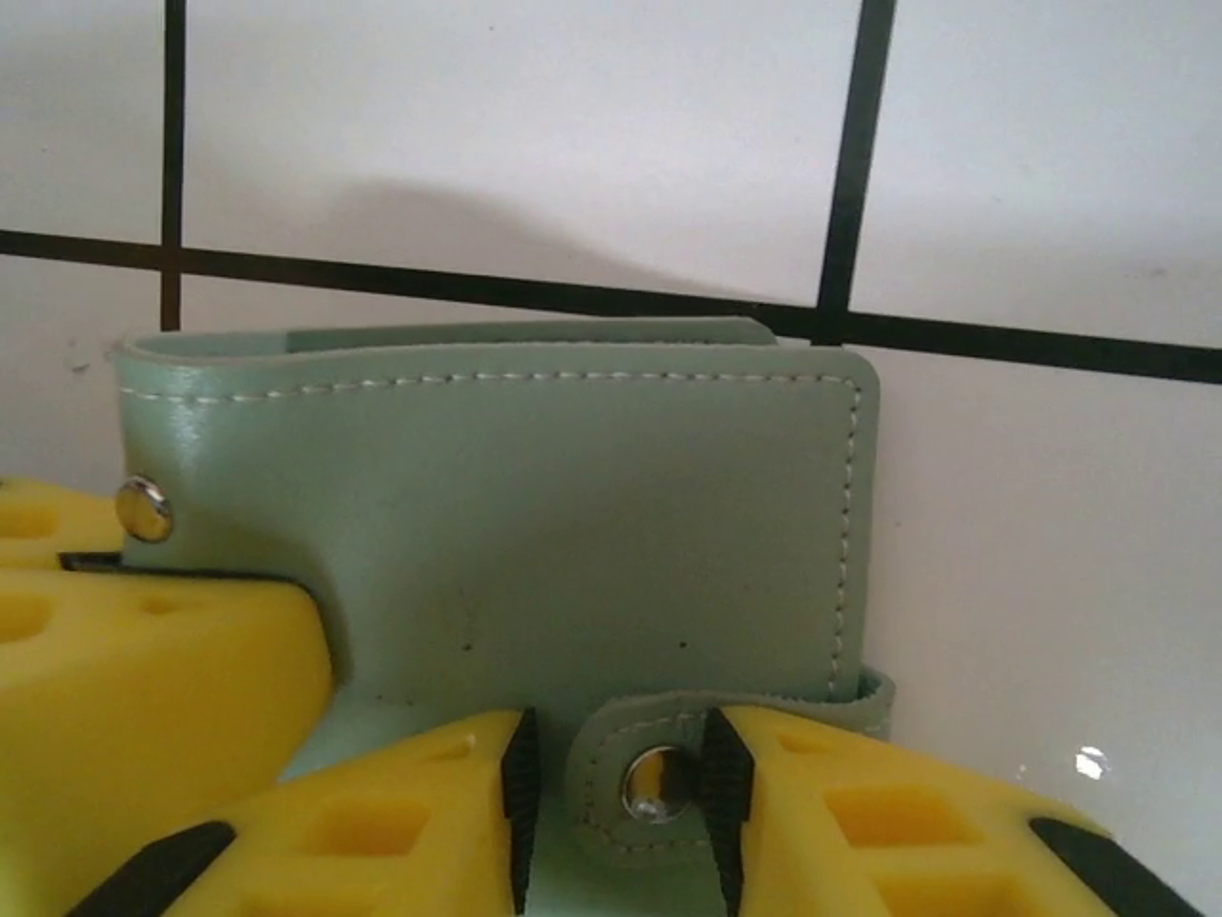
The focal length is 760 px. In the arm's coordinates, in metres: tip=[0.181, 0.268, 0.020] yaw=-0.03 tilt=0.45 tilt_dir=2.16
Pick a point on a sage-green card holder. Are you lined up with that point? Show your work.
Sage-green card holder: at (596, 524)
Where the gripper would land: (627, 745)
Offset right in the image: about -0.001 m
Offset up in the image: about 0.029 m
Image right, in the arm's axes = (cos(yaw), sin(yaw)) = (cos(-0.03), sin(-0.03)) = (1.000, -0.030)
Image up, in the arm's axes = (-sin(yaw), cos(yaw)) = (0.030, 1.000)
Move = offset right * image right + offset up * image up = -0.001 * (1.000, -0.030) + 0.029 * (0.030, 1.000) = (0.000, 0.029) m
Target = tip + move = (0.181, 0.268) + (0.000, 0.029) = (0.181, 0.297) m
Distance to move = sqrt(0.000^2 + 0.029^2) = 0.029 m
Lined up (within 0.02 m)? 0.029 >= 0.02, so no
